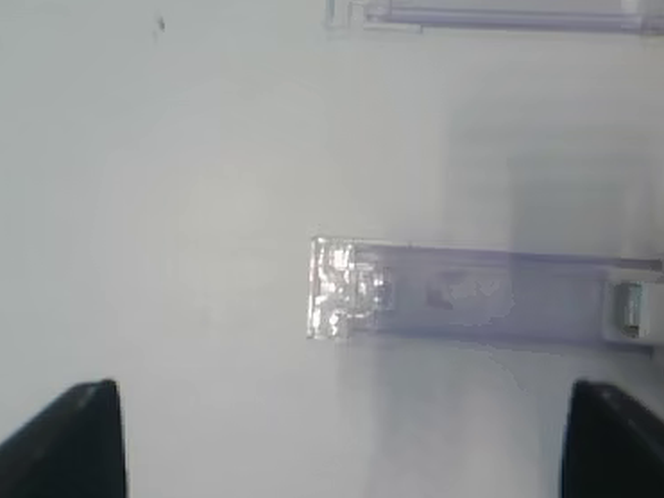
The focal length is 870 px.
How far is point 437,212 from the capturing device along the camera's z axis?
32.3cm

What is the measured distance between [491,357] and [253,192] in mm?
107

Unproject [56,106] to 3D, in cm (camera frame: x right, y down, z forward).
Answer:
(-10.4, -5.4, 33.2)

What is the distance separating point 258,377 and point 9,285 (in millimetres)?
101

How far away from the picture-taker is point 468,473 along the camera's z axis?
0.327 metres

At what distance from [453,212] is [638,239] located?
67 mm

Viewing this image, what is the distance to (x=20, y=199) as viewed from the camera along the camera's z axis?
0.335 m

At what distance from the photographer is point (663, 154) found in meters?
0.318

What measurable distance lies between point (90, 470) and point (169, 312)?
226 millimetres

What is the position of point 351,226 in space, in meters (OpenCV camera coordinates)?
(0.007, -0.008, 0.326)

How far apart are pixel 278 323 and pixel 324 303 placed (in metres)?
0.019

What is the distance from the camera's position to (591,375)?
322 mm

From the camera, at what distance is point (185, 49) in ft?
1.073

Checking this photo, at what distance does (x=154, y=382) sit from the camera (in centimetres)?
33.3

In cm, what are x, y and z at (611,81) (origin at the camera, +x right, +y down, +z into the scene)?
(10.2, -6.1, 31.7)

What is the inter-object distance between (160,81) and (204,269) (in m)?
0.073

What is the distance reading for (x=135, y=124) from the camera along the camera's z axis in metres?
0.330

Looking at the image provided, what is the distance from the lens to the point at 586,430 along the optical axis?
11.1 cm
